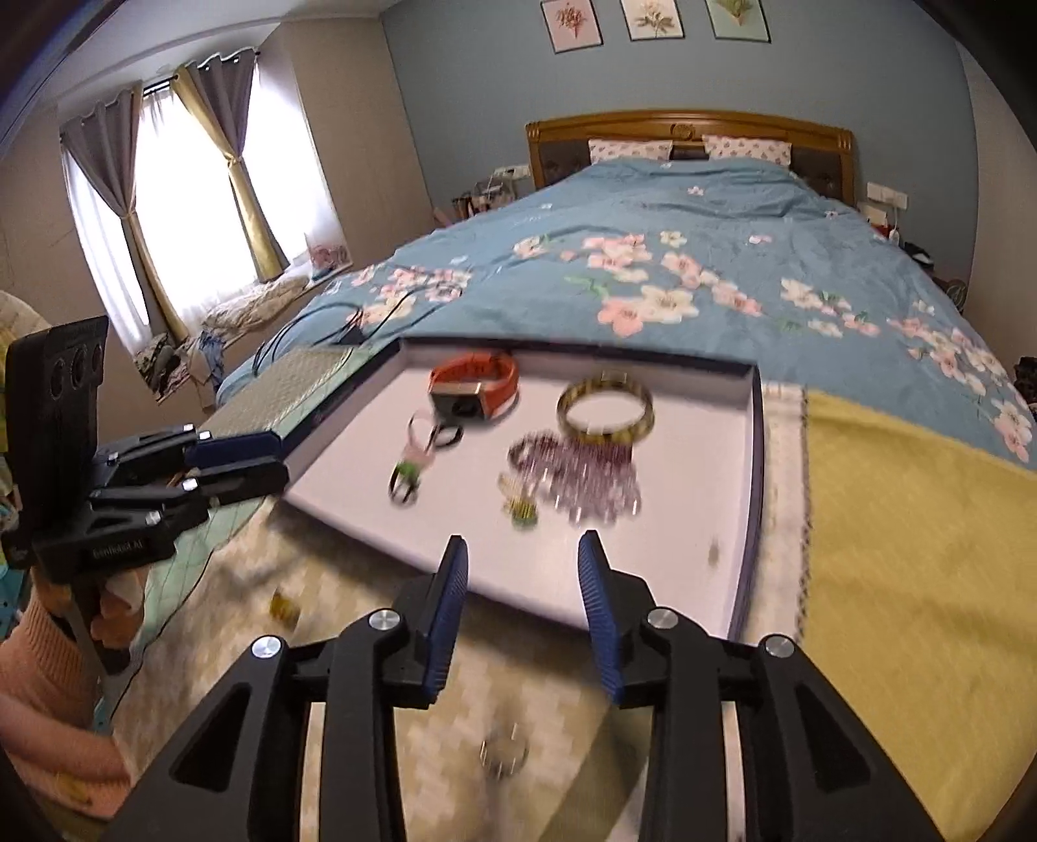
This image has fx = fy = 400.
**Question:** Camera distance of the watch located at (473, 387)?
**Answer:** about 26.1 centimetres

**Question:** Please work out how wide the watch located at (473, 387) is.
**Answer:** about 6.2 centimetres

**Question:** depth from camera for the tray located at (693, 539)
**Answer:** about 17.6 centimetres

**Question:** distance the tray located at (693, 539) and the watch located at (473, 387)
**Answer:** about 16.6 centimetres

